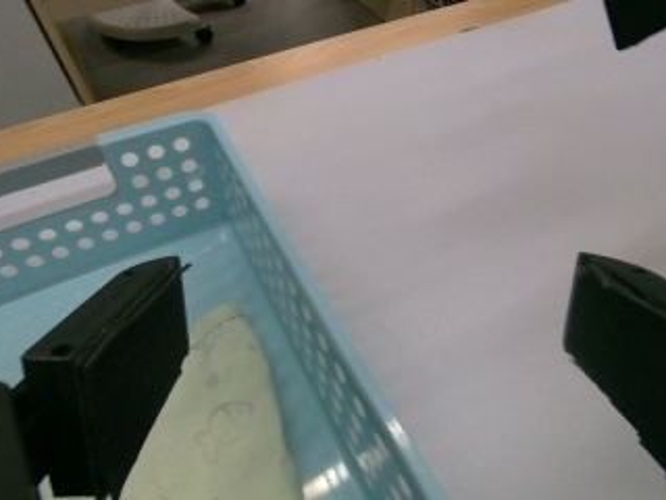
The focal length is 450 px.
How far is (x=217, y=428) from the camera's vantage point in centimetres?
21.3

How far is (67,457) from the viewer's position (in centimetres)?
6.2

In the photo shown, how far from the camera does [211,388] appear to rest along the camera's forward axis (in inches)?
8.87

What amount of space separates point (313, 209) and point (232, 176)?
89 millimetres

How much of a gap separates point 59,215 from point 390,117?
0.263m

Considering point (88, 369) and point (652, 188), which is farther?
point (652, 188)

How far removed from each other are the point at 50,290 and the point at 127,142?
0.111 meters

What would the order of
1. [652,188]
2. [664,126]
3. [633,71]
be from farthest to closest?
[633,71] > [664,126] > [652,188]

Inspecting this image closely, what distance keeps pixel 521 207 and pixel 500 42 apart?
0.770 feet

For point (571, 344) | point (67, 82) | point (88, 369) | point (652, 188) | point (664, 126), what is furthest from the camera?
point (67, 82)

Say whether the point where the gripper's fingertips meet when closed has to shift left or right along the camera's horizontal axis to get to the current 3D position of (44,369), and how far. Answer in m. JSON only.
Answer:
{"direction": "left", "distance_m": 0.047}

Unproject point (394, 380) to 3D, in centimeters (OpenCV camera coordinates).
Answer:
(3.3, 7.0, 24.5)

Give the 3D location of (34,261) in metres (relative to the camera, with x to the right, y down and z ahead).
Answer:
(-0.180, 0.007, 0.268)

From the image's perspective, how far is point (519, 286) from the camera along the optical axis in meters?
0.280

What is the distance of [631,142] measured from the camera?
36.3 cm

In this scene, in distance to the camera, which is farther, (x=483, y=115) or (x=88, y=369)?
(x=483, y=115)

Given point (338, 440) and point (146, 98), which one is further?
point (146, 98)

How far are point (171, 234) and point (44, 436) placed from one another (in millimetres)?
252

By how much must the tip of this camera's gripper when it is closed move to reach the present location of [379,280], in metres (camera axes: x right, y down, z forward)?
(0.021, 0.011, 0.172)

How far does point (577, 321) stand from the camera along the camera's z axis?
87 millimetres

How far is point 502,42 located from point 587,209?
23.4 cm

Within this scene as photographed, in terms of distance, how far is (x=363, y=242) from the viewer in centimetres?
30.4

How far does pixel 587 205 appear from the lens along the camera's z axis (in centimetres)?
32.1

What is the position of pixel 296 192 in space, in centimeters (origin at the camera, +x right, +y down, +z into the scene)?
(-2.7, -4.2, 33.5)

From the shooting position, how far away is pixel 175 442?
0.211 metres

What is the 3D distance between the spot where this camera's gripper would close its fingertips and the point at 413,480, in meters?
0.072

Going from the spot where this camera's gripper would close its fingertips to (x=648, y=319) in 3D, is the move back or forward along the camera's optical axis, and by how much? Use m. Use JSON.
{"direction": "back", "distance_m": 0.042}
